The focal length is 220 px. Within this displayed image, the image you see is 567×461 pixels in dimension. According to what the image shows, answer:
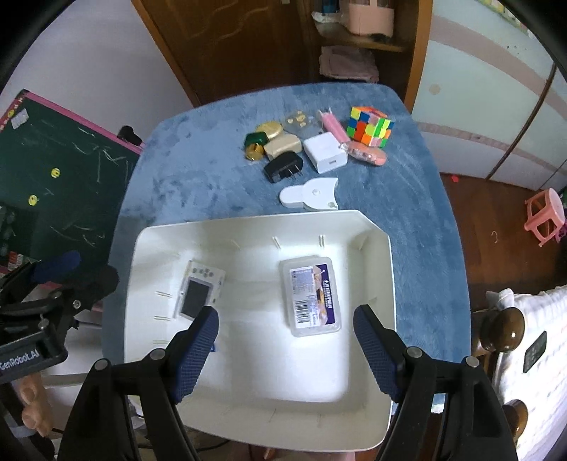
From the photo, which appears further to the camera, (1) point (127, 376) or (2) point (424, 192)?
(2) point (424, 192)

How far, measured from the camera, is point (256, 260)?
0.305m

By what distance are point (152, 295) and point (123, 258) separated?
0.166 meters

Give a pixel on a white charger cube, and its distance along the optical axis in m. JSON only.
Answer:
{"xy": [324, 153], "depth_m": 0.310}

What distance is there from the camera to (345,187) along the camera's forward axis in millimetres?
318

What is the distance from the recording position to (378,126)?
11.06 inches

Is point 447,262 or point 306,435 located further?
point 447,262

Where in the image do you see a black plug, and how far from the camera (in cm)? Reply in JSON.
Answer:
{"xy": [284, 167], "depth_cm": 32.1}

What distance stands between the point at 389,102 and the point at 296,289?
44.7cm

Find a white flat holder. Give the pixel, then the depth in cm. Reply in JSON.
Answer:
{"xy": [308, 193], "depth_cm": 30.3}

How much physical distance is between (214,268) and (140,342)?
0.513ft

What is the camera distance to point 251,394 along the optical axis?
248mm

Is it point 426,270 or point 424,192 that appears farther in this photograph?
point 424,192

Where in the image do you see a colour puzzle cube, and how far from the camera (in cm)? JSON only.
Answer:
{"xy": [370, 128], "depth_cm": 28.8}

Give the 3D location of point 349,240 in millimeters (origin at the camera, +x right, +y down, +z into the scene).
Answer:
(81, -13, 274)

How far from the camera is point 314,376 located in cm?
24.5

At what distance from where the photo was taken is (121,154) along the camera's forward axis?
0.512m

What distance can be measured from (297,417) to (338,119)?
0.498 m

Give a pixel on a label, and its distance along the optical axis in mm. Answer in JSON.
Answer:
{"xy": [312, 296], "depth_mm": 244}

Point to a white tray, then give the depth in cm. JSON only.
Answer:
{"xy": [149, 248], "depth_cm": 27.1}

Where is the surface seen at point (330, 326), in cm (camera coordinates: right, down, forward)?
(4.9, 8.5, 23.0)

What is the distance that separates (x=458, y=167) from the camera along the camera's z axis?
92.1 cm

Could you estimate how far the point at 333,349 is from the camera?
25.2cm
